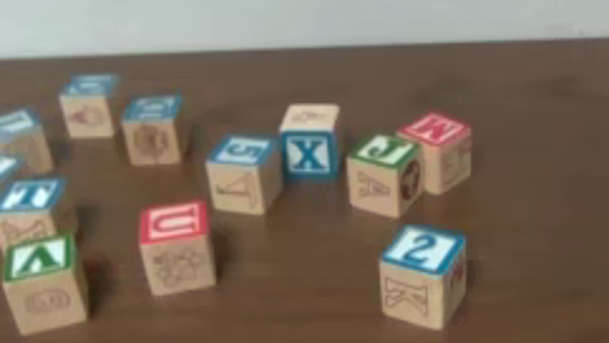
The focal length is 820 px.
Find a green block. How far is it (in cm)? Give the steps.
Pixel: (36, 258)
Edges: (5, 265), (74, 249)
Apparent size = sqrt((74 - 5)^2 + (265 - 249)^2) = 71 px
Actual size ≈ 3.0 cm
Depth = focal length * actual size / apparent size = 820 * 3.0 / 71 = 34.6 cm
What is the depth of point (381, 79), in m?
0.567
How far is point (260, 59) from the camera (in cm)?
60.7
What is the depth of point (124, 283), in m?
0.390
